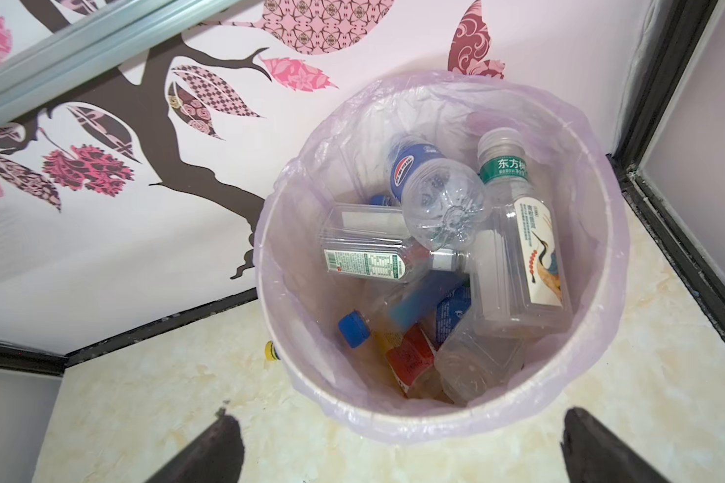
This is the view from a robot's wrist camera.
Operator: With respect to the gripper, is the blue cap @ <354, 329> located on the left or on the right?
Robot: Left.
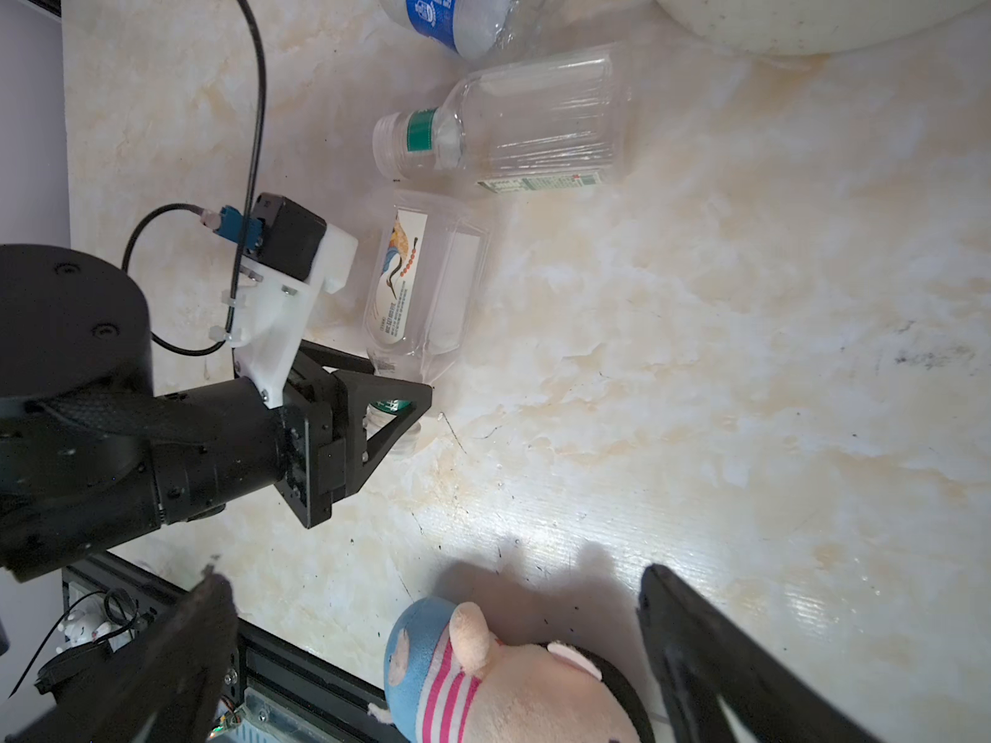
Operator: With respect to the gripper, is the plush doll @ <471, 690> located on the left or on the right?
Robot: Right.
